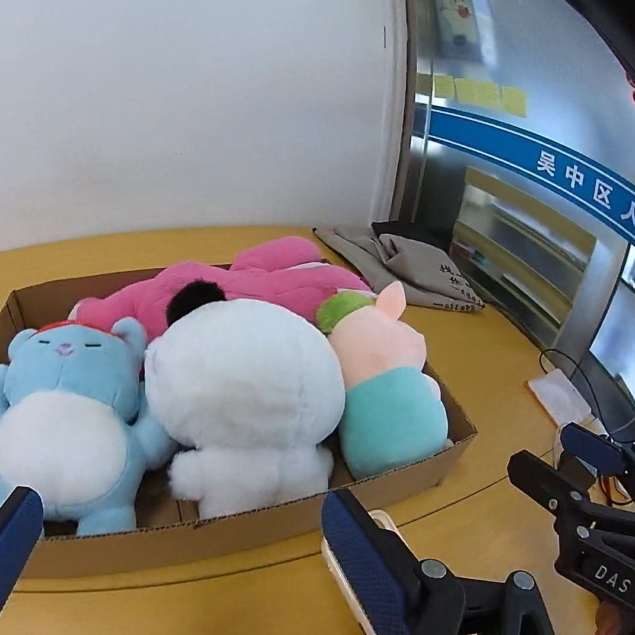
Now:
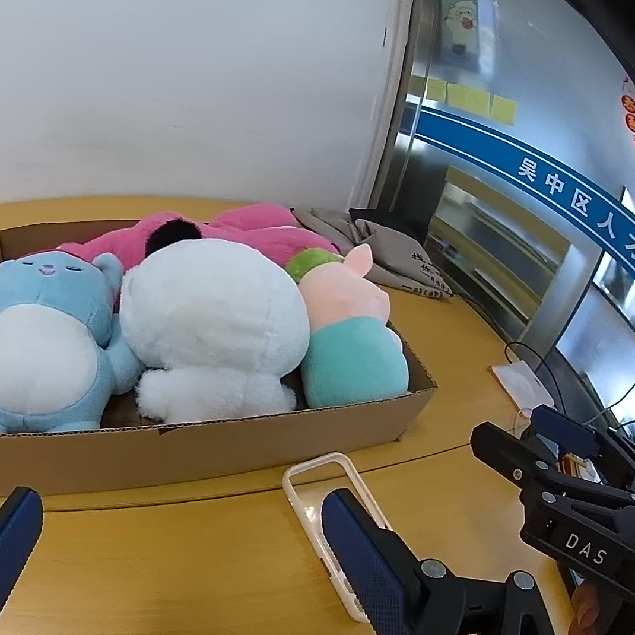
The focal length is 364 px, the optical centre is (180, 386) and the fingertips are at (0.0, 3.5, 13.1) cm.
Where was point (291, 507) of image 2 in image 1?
[329, 572]
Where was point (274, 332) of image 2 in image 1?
[307, 407]
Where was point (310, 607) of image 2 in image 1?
out of view
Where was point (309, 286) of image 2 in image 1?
[341, 339]
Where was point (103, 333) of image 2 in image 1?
[130, 409]
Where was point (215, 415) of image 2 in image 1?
[251, 496]
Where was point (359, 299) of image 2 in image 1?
[395, 350]
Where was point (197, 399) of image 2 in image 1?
[232, 482]
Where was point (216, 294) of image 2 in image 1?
[245, 375]
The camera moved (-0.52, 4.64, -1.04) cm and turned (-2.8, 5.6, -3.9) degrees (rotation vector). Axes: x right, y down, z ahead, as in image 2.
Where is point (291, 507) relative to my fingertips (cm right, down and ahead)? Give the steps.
In image 1: (329, 572)
Lens distortion: too large to triangulate
Estimated depth ≈ 28.1 cm
Right of the camera ≈ 9.2 cm
Down from the camera ≈ 10.1 cm
From the fingertips = (right, down, depth) - fingertips = (9.2, 10.1, 28.1) - (0.0, 3.5, 13.1) = (9.2, 6.6, 15.0) cm
Would closing now pinch that exact spot? no
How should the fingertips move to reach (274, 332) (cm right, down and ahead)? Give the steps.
In image 1: (307, 407)
Lens distortion: small
Corrected for the turn = (307, 407) rotated by (2.8, -5.6, 3.9) degrees = (267, 396)
Shift in y = 396 - 332 = 64 px
Pixels from centre = 396 - 386 = 10 px
Depth = (focal length · move down - pixels from centre · move ahead) / shift = (364 · 4.64 - 10 · (-1.04)) / 64 = (1688.96 - (-10.4)) / 64 = 1699.36 / 64 = 26.6 cm
Right of the camera ≈ 7.1 cm
Down from the camera ≈ -4.0 cm
From the fingertips = (right, down, depth) - fingertips = (7.1, -4.0, 26.6) - (0.0, 3.5, 13.1) = (7.1, -7.5, 13.5) cm
Would closing now pinch that exact spot? no
